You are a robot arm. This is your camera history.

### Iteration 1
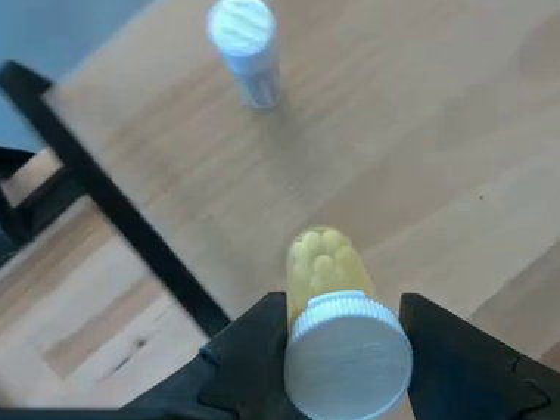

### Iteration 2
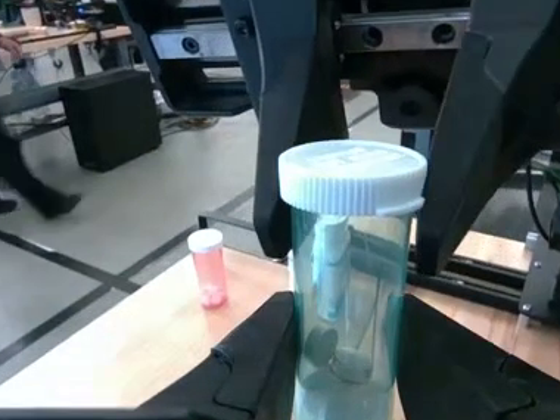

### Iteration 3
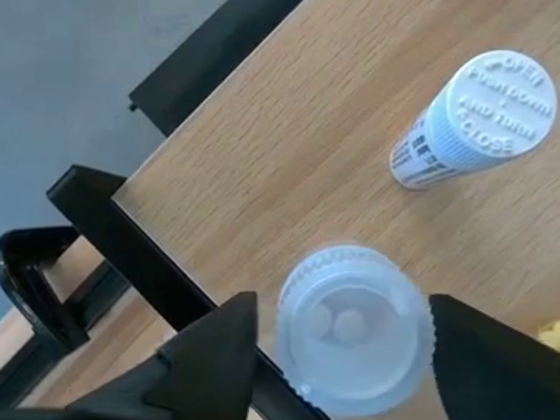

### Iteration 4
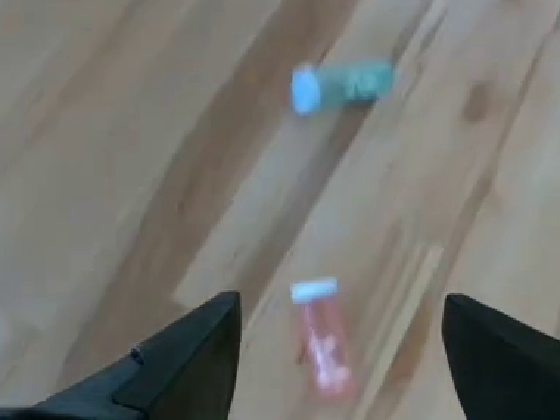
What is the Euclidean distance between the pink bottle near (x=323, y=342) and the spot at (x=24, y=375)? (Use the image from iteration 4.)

0.16 meters


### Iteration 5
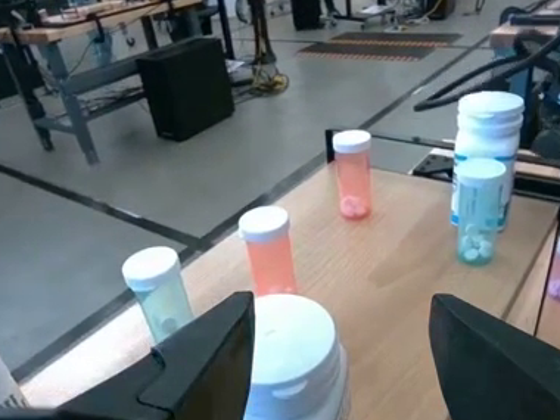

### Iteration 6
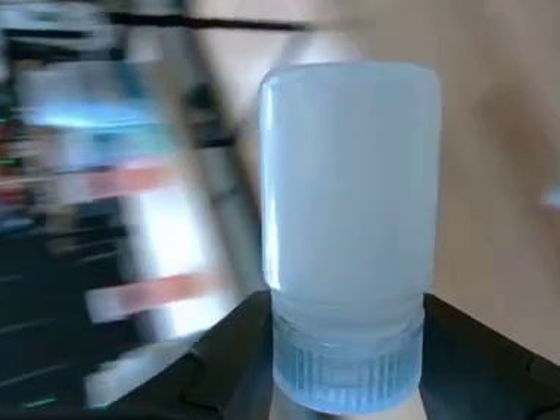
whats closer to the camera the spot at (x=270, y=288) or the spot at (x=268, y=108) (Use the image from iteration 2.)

the spot at (x=268, y=108)

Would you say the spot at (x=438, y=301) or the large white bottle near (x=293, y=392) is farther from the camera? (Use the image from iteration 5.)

the large white bottle near (x=293, y=392)

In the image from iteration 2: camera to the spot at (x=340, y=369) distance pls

0.09 meters

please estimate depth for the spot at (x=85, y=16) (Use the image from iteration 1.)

1.22 meters

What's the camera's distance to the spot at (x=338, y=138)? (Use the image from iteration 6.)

0.08 meters

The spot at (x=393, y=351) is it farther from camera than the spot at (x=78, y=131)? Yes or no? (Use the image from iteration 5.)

no

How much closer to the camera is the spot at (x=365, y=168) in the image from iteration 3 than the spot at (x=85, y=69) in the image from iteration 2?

3.57 meters

